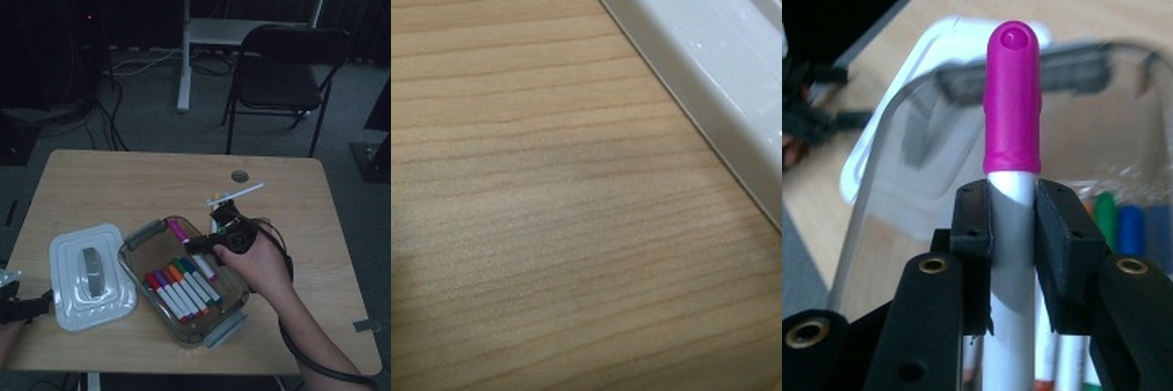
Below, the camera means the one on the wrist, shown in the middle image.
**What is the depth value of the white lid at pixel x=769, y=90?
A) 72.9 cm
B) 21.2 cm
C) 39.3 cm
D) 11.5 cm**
D

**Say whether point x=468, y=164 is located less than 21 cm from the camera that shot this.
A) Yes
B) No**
A

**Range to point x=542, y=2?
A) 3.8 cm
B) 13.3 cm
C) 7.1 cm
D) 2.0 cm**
B

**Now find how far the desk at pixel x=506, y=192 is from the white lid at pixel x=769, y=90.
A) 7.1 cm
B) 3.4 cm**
A

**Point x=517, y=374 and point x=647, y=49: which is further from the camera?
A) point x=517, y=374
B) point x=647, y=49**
B

